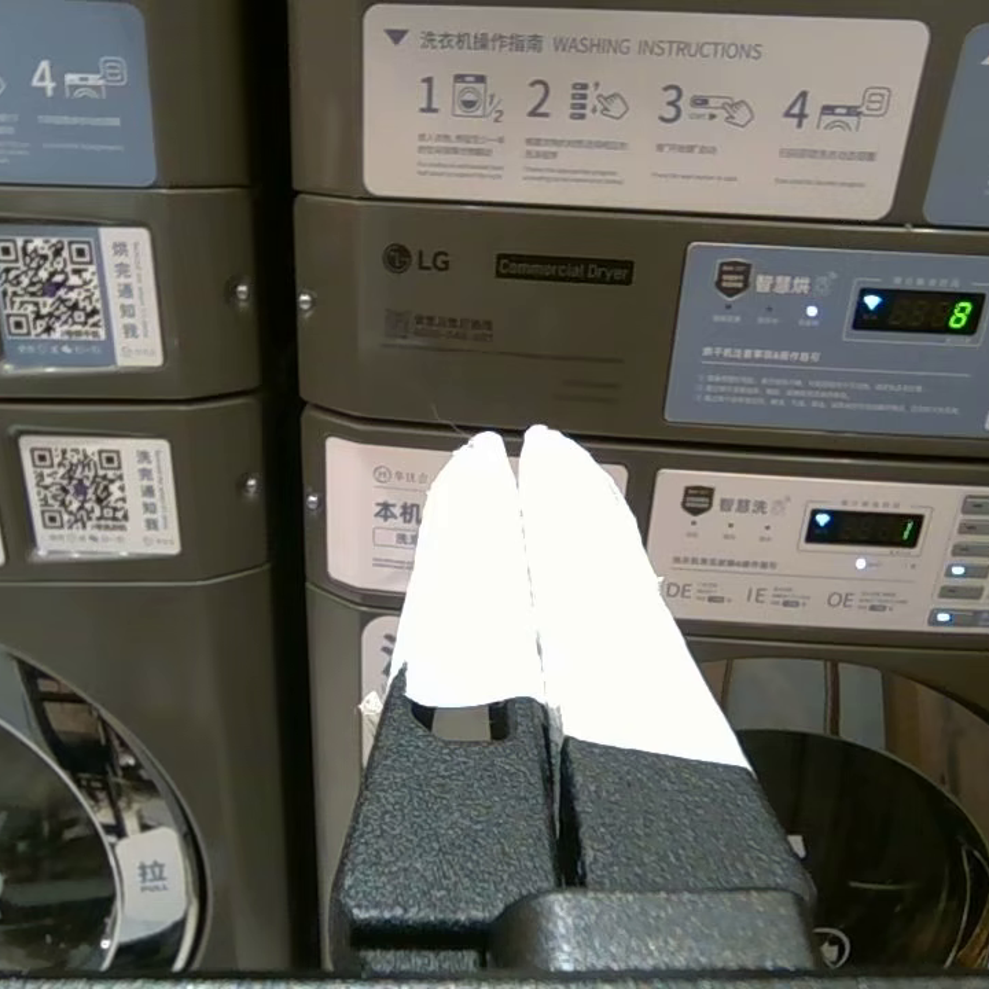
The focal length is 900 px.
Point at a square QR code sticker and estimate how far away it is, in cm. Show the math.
Pixel: (99, 478)
Edge pixels: (29, 496), (175, 496)
Span in the image = 175 − 29 = 146 px
Physical span ≈ 9.7 cm
Distance = focal length × physical span / span in the image = 900 × 9.7 / 146 = 59.8 cm
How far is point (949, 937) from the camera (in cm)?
72.9
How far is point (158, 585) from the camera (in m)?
0.634
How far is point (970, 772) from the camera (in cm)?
64.7
